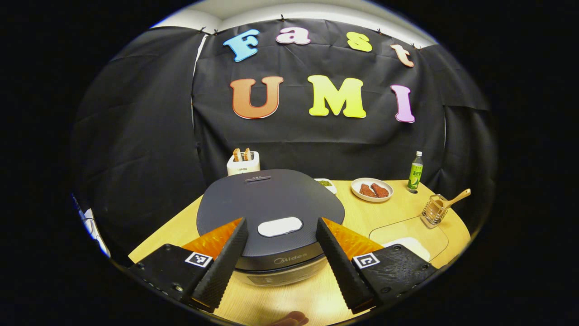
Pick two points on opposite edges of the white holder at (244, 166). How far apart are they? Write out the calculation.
Actual span ≈ 12.1 cm
Edges: (226, 165), (259, 160)
Span in pixels = √((259 - 226)² + (165 - 160)²) = 33 px
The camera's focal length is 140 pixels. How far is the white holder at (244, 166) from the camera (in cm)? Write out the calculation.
Depth = focal length × actual span / span in pixels = 140 × 12.1 / 33 = 51.3 cm
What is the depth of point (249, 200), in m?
0.196
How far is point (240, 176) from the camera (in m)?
0.264
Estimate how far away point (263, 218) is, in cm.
16.3
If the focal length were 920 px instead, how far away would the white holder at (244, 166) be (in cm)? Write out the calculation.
Depth = focal length × actual span / span in pixels = 920 × 12.1 / 33 = 337.3 cm
